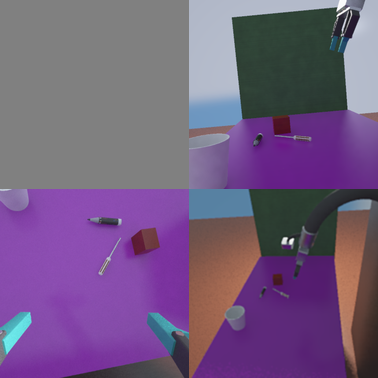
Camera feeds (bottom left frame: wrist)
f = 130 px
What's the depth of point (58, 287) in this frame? Roughly 336 mm
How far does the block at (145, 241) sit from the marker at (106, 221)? Roughly 122 mm
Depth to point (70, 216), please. Roughly 356 mm
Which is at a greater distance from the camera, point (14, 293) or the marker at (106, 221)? The marker at (106, 221)
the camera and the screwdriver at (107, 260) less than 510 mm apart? Yes
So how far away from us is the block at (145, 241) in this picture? Roughly 341 mm
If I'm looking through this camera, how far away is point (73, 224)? Roughly 356 mm
